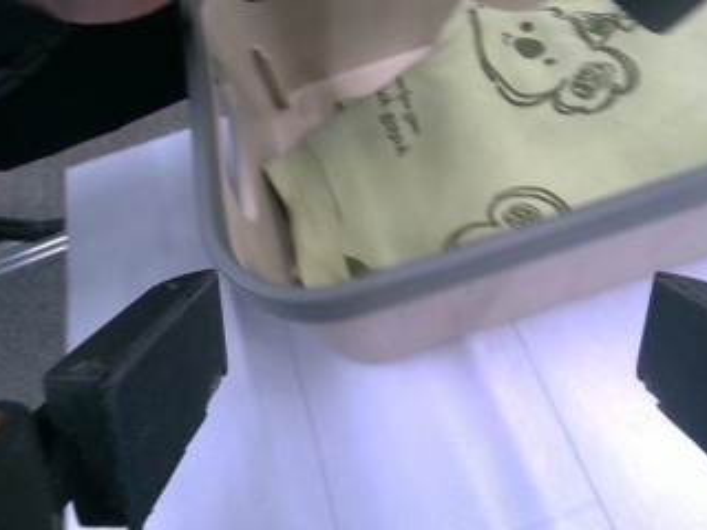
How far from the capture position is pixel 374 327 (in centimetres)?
15.4

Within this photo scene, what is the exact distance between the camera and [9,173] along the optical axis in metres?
1.33

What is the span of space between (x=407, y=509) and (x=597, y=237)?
0.388 ft

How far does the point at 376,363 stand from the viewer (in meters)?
0.20

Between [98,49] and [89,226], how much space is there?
804mm

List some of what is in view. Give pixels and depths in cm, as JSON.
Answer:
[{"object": "cloth", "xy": [582, 120], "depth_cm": 19.6}]

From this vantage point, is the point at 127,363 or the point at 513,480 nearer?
the point at 127,363

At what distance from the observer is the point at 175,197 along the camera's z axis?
26.6 cm

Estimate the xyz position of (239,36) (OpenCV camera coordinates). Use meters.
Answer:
(-0.055, -0.112, 0.239)

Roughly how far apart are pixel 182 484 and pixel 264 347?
0.06 meters

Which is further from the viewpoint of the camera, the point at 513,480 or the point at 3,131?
the point at 3,131

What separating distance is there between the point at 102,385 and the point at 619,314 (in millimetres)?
188

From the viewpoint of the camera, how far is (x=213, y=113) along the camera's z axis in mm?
170

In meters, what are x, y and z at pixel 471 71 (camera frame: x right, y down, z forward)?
(0.054, -0.088, 0.214)

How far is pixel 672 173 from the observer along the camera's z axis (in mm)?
175

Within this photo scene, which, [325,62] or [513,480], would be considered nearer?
[513,480]

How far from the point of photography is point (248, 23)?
0.24 meters

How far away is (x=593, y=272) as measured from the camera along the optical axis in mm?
163
